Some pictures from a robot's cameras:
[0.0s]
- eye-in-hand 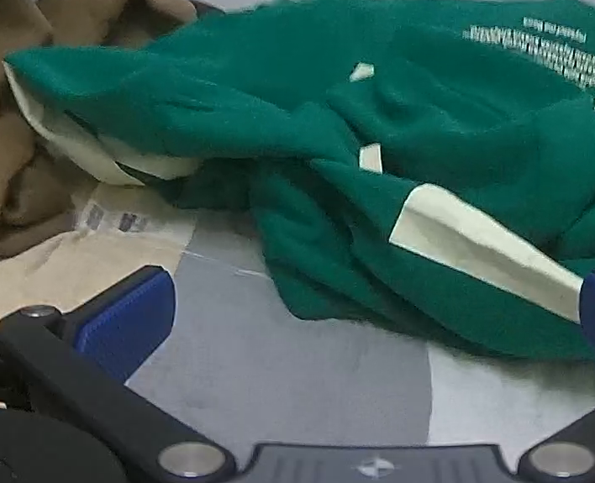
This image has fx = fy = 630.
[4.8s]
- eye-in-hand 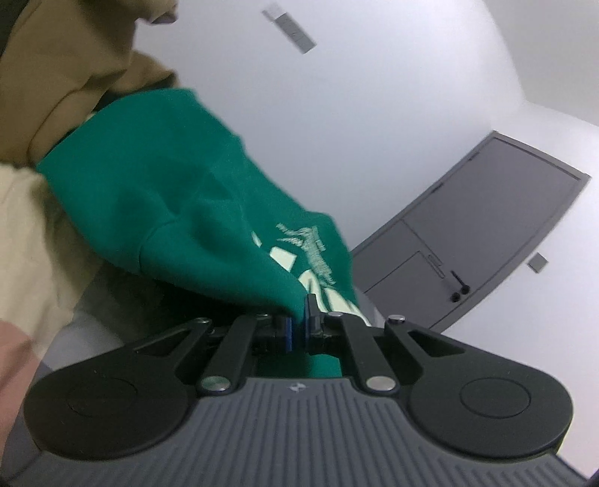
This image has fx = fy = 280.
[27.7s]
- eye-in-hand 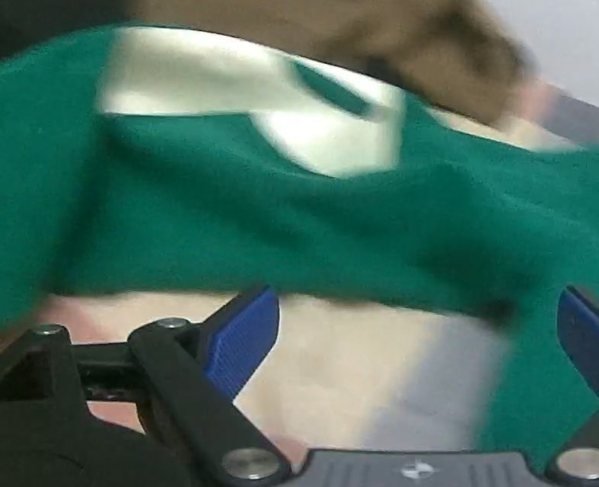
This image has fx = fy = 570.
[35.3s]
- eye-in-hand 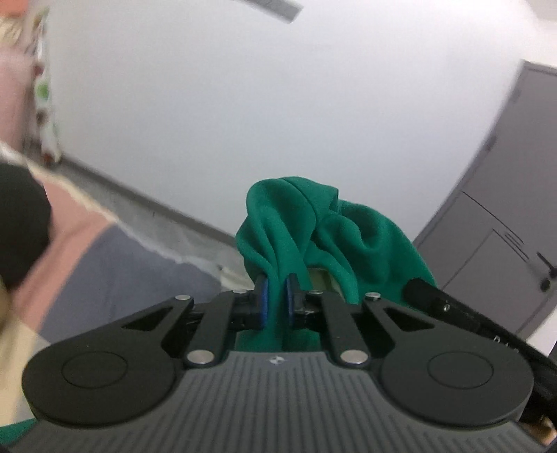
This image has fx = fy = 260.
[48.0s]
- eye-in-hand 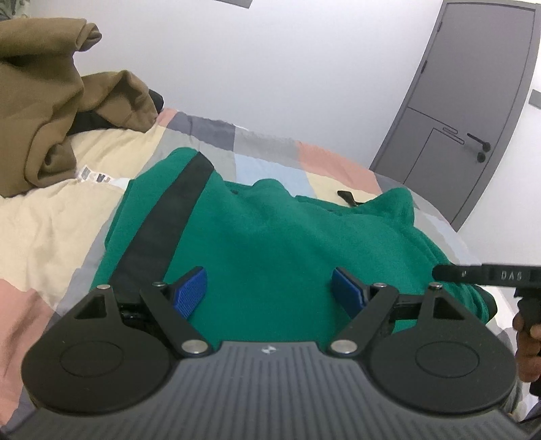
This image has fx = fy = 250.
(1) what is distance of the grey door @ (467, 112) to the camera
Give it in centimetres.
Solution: approximately 103.2 cm
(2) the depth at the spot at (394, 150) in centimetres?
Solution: approximately 155.2 cm
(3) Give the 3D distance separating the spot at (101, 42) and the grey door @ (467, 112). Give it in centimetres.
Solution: approximately 214.8 cm
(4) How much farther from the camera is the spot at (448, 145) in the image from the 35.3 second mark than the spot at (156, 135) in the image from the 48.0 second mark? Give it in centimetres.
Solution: 63.9 cm
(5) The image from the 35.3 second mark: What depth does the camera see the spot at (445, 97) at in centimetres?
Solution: approximately 95.9 cm
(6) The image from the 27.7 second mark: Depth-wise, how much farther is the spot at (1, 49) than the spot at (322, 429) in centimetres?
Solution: approximately 9.2 cm
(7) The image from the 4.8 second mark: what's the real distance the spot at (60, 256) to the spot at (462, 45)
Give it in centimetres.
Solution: approximately 219.5 cm
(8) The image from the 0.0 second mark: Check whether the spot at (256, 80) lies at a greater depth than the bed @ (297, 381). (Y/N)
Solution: Y
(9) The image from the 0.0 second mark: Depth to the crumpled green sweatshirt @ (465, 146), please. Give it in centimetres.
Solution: approximately 36.5 cm
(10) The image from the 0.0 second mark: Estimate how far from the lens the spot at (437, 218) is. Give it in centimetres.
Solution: approximately 33.7 cm
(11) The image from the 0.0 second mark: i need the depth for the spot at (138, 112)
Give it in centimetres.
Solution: approximately 39.6 cm
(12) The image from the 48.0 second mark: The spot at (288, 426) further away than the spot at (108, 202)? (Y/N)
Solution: N
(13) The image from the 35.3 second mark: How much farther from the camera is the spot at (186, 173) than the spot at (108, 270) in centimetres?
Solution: approximately 85.9 cm
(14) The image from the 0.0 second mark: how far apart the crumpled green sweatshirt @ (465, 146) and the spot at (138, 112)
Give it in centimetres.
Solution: approximately 20.8 cm
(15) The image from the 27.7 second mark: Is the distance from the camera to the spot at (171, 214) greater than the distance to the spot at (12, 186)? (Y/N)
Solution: Y
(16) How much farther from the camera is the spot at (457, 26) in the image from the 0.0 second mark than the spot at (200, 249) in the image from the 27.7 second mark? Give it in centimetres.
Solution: 23.9 cm
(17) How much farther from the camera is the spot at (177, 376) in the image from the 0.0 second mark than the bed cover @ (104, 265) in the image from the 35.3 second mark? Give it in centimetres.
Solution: 14.4 cm
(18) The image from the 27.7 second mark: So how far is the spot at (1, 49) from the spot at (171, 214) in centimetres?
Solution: approximately 18.7 cm
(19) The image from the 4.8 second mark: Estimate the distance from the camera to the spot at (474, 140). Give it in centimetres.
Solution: approximately 174.0 cm
